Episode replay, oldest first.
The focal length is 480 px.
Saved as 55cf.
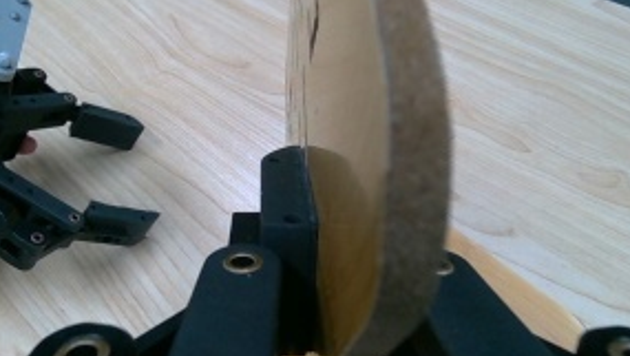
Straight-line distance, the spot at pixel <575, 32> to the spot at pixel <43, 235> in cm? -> 37.5
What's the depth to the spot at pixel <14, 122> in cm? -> 23.4
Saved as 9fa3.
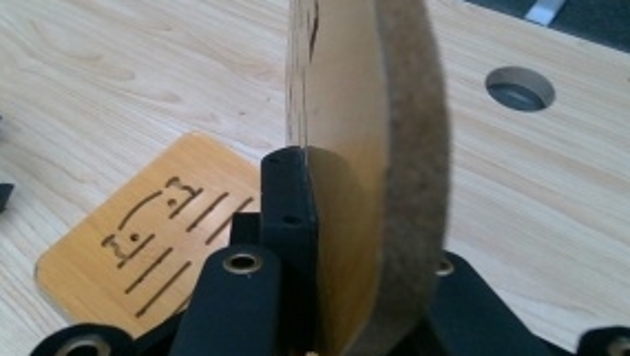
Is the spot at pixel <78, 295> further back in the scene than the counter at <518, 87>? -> no
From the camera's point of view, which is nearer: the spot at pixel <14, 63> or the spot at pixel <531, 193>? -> spot at pixel <531, 193>
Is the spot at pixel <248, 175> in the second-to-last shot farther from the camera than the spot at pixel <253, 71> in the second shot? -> no
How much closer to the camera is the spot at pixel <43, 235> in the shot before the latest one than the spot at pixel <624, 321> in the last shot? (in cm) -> 6.1
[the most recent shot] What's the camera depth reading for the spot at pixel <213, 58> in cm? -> 38.7
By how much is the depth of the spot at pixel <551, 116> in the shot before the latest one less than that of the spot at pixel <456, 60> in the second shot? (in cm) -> 7.3
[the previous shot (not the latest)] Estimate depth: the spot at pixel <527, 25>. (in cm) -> 37.2
